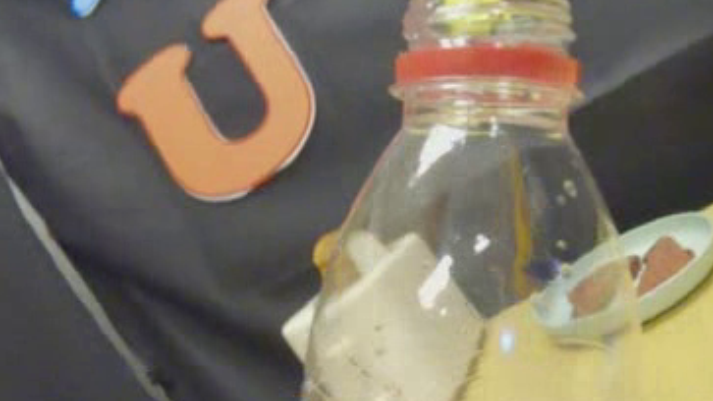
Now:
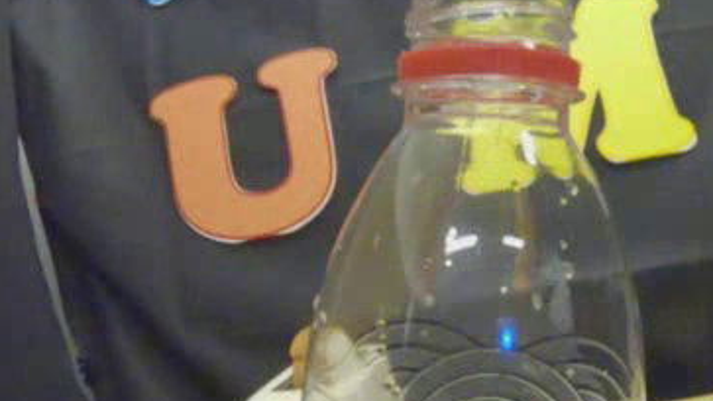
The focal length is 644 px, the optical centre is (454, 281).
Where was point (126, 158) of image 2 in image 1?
[114, 159]
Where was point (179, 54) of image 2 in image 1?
[125, 45]
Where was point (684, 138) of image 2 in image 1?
out of view
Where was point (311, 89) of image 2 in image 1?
[257, 20]
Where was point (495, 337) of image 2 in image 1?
moved
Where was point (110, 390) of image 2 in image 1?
[194, 384]
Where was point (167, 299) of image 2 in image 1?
[208, 272]
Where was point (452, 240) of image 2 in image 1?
moved
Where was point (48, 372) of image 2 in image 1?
[123, 385]
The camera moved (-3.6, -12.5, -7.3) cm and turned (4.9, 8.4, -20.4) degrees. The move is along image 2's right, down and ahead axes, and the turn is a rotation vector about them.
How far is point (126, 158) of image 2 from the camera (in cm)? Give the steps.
Same point in image 1: (114, 159)
Lens distortion: too large to triangulate
Estimated depth ≈ 91.9 cm
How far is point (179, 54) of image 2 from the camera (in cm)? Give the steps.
Same point in image 1: (125, 45)
Lens distortion: too large to triangulate
Estimated depth ≈ 91.9 cm
